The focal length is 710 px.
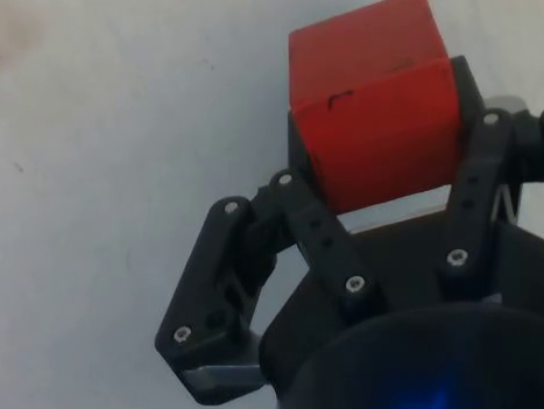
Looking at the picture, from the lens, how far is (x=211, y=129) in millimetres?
389

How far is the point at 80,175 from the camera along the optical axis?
407 millimetres

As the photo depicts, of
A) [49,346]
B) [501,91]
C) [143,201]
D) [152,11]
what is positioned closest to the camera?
[152,11]

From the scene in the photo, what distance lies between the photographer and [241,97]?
37.6 centimetres

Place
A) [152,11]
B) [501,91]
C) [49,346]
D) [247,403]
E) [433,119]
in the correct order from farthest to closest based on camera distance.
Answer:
1. [247,403]
2. [49,346]
3. [501,91]
4. [152,11]
5. [433,119]

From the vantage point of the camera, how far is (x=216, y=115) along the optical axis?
1.257 ft

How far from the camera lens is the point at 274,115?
383mm

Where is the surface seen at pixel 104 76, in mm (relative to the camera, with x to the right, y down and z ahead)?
(-86, -66, 369)

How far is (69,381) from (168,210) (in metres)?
0.178

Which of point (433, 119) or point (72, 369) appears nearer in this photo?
point (433, 119)

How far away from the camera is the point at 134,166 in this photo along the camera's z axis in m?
0.403

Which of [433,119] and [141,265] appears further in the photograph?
[141,265]

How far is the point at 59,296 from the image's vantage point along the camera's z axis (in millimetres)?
467

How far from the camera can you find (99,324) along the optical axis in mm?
484

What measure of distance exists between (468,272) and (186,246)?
323 millimetres

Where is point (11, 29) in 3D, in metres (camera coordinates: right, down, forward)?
(-0.127, -0.085, 0.354)

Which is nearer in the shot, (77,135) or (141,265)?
(77,135)

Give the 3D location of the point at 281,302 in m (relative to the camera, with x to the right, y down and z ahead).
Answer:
(0.006, 0.065, 0.471)

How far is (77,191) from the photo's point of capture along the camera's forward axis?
41.5cm

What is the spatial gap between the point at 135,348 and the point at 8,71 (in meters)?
0.217

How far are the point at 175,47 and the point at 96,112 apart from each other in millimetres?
59

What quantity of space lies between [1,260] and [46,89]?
0.424 feet

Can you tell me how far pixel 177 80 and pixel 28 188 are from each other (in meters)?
0.113
